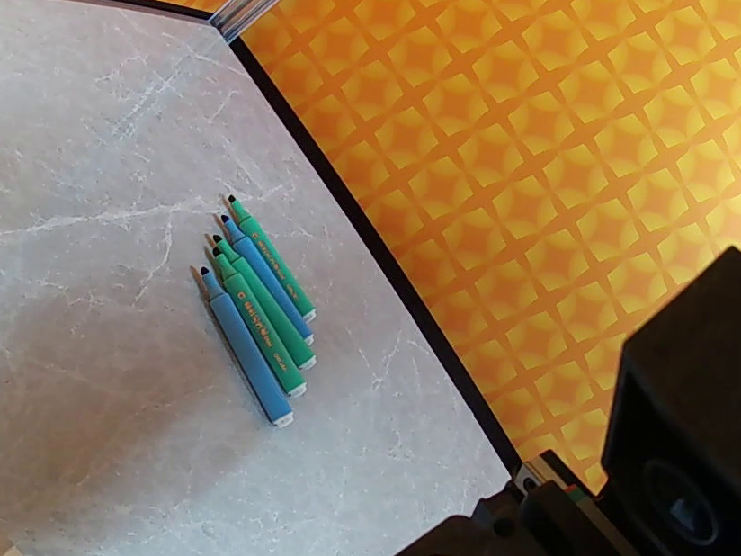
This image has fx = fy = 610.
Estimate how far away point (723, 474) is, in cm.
6.8
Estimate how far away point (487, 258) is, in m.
0.73
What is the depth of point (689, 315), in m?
0.08
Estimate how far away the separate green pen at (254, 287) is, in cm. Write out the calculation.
Physical size ≈ 12.0 cm
Edges: (217, 235), (310, 366)
Size in the image = sqrt((310 - 217)^2 + (366 - 235)^2) = 161 px
Distance = focal length * physical size / size in the image = 610 * 12.0 / 161 = 45.5 cm
